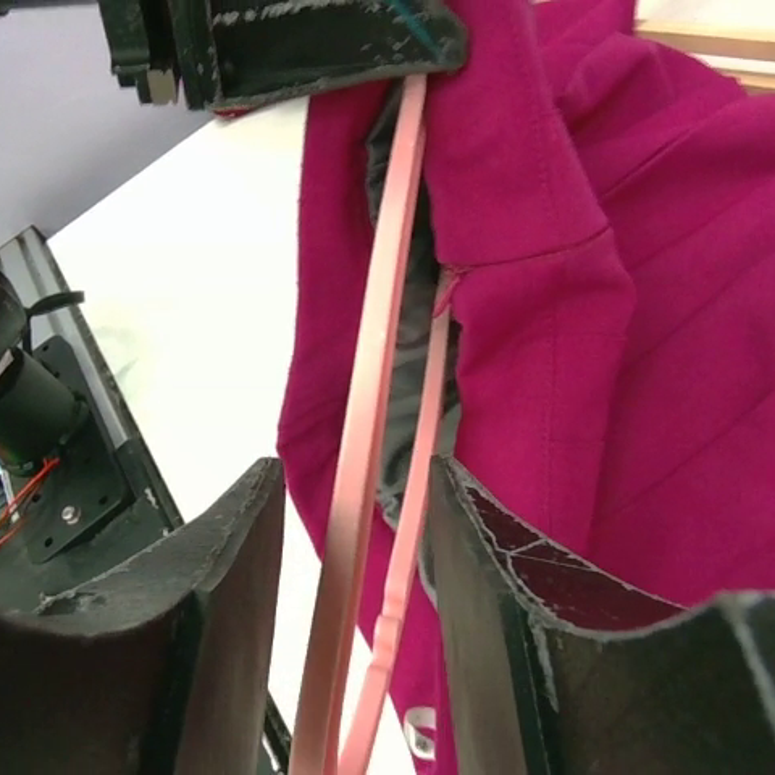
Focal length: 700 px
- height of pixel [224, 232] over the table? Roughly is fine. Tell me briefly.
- It's 0 cm up.
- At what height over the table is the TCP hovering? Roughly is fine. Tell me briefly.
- The tips are 18 cm up.
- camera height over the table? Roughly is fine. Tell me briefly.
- It's 29 cm up.
